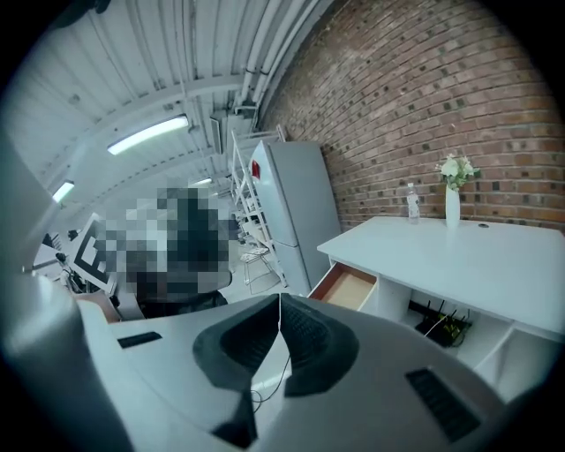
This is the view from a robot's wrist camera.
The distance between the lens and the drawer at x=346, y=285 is 26.6 in.
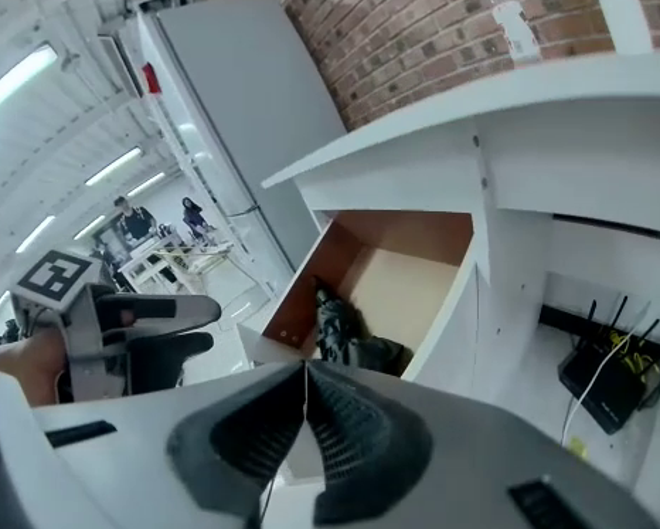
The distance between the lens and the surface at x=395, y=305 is 13.4 in.
